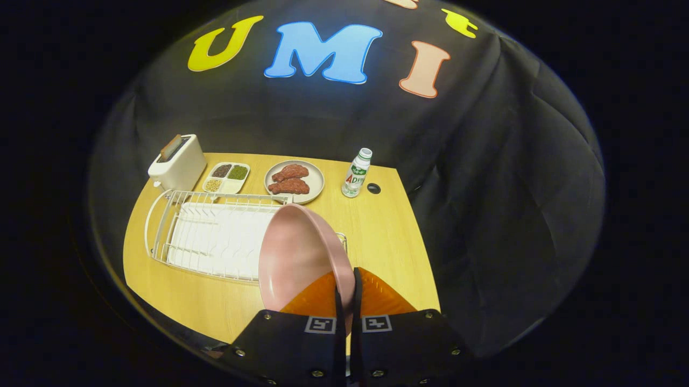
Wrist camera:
Measured from the camera, point [268, 271] is twenty-one centimetres away.
The range from the camera to point [353, 191] is fifty-eight centimetres.
The distance from the camera to point [341, 227] is fifty-two centimetres.
The camera is separated from point [320, 300] by nine centimetres.
As the crow flies, point [353, 191] to point [341, 227] is fifteen centimetres.
Comparing how far point [393, 239] and point [357, 152] are from the camera, the nearer is point [393, 239].
As the crow flies, point [357, 152] to point [320, 300] is seventy-one centimetres.
